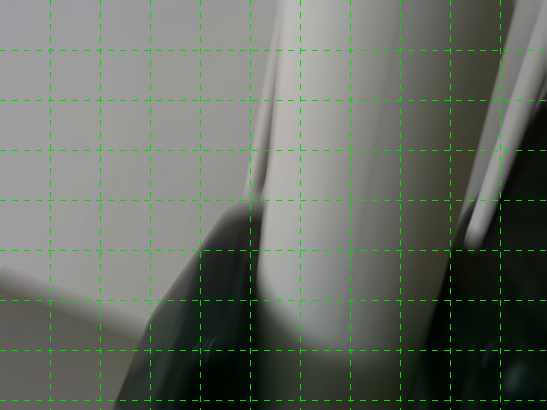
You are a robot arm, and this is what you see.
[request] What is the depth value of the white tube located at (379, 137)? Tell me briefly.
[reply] 55 millimetres from the camera.
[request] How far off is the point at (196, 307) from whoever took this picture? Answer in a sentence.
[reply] Its depth is about 60 millimetres.
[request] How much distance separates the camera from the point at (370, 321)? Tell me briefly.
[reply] Depth: 61 millimetres.
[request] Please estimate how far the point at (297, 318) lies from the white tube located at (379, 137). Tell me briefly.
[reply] 29 millimetres or so.
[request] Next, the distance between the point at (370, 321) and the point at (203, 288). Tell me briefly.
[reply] Around 25 millimetres, point to point.
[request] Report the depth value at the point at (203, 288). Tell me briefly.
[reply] Looks like 63 millimetres.
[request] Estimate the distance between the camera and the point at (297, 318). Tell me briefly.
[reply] 63 millimetres, roughly.
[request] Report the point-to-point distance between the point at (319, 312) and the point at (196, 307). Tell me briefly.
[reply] Around 18 millimetres, point to point.
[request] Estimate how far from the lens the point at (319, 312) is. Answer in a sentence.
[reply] It's about 61 millimetres away.
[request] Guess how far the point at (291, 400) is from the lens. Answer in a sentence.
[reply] That's 67 millimetres.
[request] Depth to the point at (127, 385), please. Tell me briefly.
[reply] Roughly 59 millimetres from the viewpoint.
